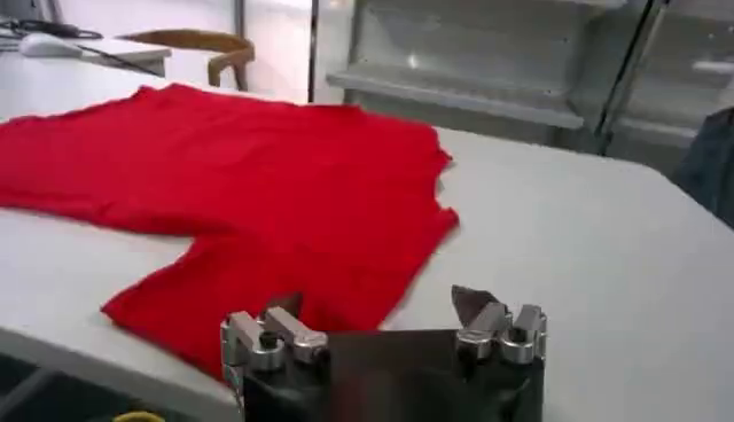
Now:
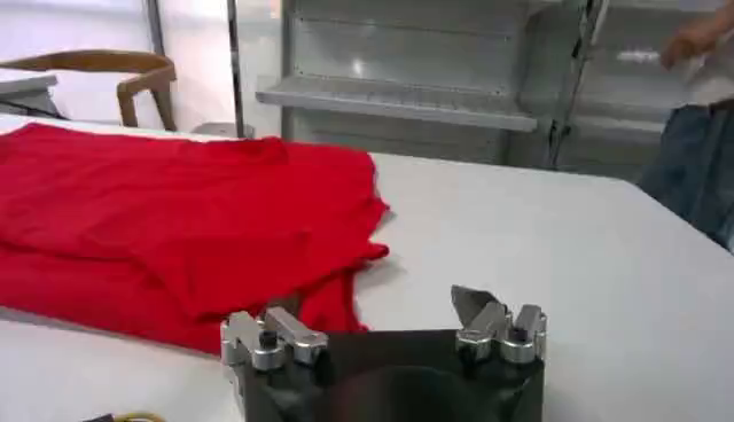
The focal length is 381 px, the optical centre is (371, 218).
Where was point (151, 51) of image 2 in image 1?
[233, 33]
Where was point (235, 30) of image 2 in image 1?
[316, 17]
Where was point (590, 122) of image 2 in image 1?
[637, 125]
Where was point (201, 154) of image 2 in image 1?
[298, 115]
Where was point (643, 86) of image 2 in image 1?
[695, 94]
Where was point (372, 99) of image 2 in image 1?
[429, 89]
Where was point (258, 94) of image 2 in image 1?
[328, 76]
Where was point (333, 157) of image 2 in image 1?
[401, 127]
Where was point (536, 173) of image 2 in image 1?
[568, 155]
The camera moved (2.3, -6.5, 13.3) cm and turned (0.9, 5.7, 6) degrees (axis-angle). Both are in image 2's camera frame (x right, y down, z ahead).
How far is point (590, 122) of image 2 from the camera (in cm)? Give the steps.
Match in image 1: (637, 125)
Lens distortion: small
With the camera's turn undone = (637, 125) rotated by (-0.9, -5.7, -6) degrees = (573, 113)
Parallax in x = 573 − 590 = -17 px
Pixels from centre = 573 − 371 = 202 px
Depth = (focal length × move right − pixels from centre × move ahead) ÷ parallax = (381 × 2.3 − 202 × 13.3) ÷ (-17) = (876.3 − 2686.6) ÷ (-17) = -1810.3 ÷ (-17) = 106.5 cm
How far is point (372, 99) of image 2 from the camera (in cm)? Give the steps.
Match in image 1: (429, 89)
Lens distortion: small
With the camera's turn undone = (429, 89) rotated by (-0.9, -5.7, -6) degrees = (377, 93)
Parallax in y = 93 − 99 = -6 px, too small to triangulate
Depth by eye ≈ 123.8 cm
